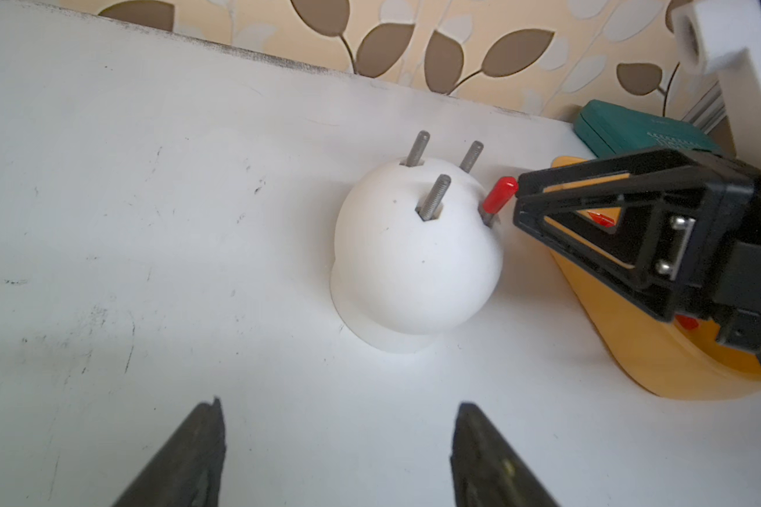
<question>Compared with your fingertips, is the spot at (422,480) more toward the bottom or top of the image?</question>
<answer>The spot at (422,480) is nearer the bottom of the image than the fingertips.</answer>
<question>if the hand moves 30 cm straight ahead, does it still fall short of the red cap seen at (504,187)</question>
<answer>No</answer>
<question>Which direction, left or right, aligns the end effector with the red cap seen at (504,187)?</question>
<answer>Going by the photo, right.</answer>
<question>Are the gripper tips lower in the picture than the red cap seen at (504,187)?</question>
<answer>Yes.</answer>
